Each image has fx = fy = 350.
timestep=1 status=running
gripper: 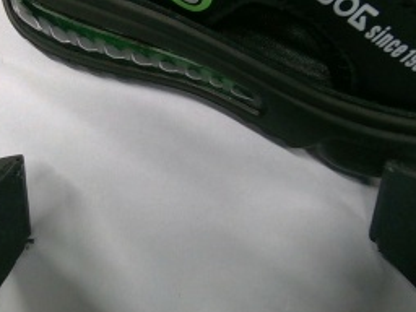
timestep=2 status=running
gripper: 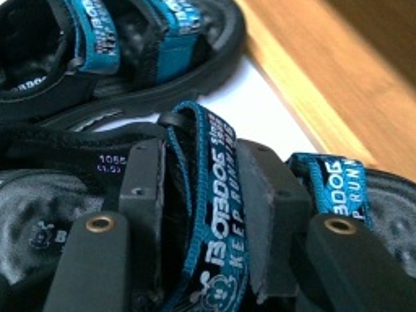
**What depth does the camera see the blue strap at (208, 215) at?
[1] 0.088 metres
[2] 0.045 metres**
1

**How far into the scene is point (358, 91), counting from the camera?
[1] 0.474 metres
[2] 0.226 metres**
2

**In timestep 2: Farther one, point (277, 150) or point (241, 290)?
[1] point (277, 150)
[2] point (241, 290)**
1

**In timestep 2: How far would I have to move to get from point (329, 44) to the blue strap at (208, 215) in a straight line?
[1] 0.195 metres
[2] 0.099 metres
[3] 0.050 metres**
1

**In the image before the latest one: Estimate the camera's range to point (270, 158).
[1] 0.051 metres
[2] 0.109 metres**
2

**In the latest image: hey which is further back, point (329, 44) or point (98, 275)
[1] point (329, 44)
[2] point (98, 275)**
1

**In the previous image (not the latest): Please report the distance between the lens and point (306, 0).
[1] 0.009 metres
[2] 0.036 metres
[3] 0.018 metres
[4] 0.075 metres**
4

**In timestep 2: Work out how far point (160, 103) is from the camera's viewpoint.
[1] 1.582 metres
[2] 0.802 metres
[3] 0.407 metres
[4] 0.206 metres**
4

